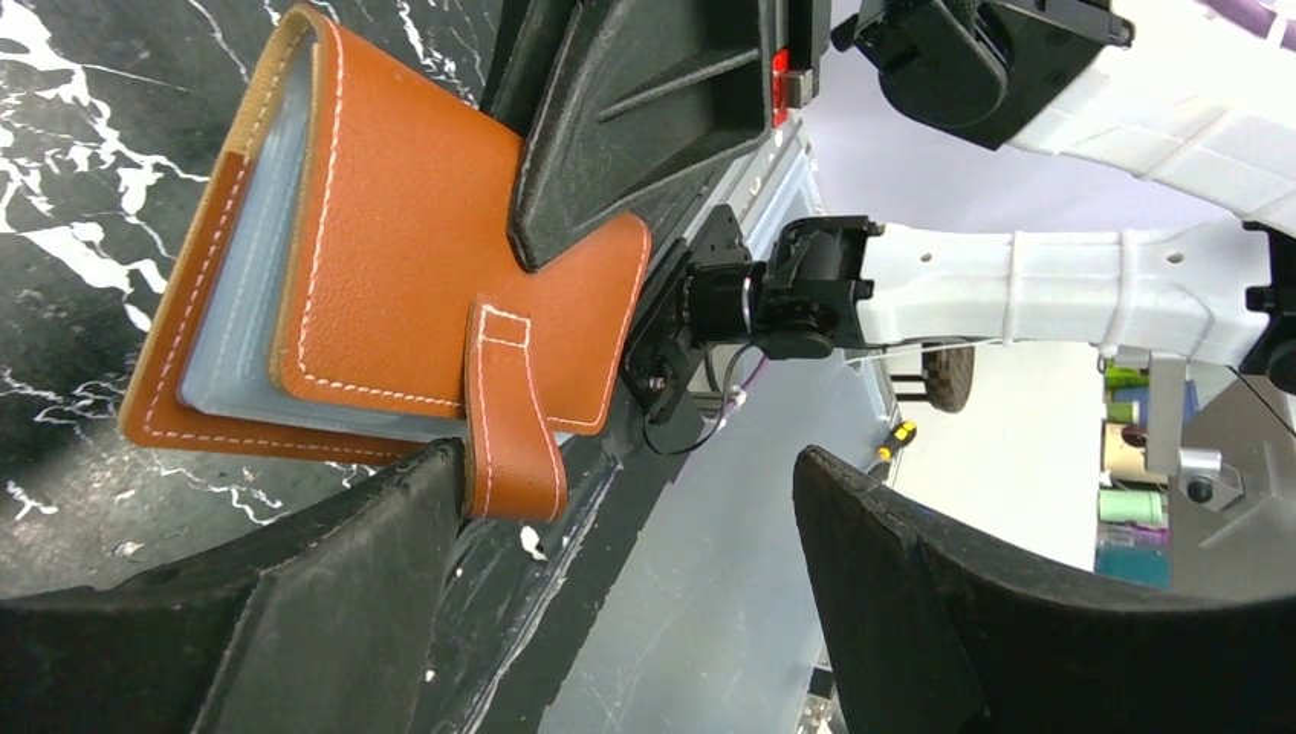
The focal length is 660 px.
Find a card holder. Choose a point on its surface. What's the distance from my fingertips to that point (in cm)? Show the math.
Where the fingertips would meet: pixel (625, 452), depth: about 14.9 cm
Card holder: pixel (362, 335), depth: about 11.6 cm
Ahead = object depth - fingertip depth = 11.6 - 14.9 = -3.3 cm
Right of the fingertips: about -4.6 cm
Down from the fingertips: about -2.4 cm
Straight-line distance = sqrt(ahead^2 + right^2 + down^2) = sqrt((-3.3)^2 + (-4.6)^2 + (-2.4)^2) = 6.1 cm
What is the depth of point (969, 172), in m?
0.642
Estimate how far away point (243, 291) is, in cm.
11.5
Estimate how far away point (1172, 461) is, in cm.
74.3
